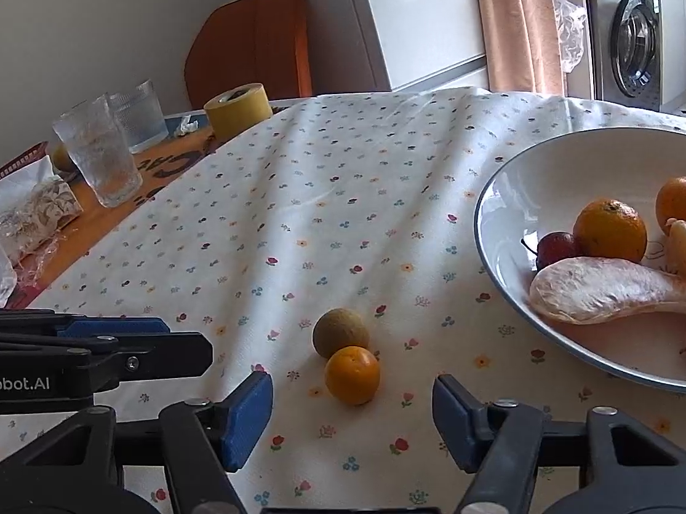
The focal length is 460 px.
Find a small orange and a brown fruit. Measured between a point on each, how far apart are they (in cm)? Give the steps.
Small orange: at (352, 374), depth: about 19.6 cm
Brown fruit: at (339, 333), depth: about 21.5 cm
Offset across the image: about 1.7 cm
Depth offset = 21.5 - 19.6 = 1.9 cm
Straight-line distance = sqrt(offset across the image^2 + depth offset^2) = sqrt(1.7^2 + 1.9^2) = 2.5 cm
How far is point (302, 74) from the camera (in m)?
1.004
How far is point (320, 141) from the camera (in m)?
0.456
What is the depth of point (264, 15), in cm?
105.4
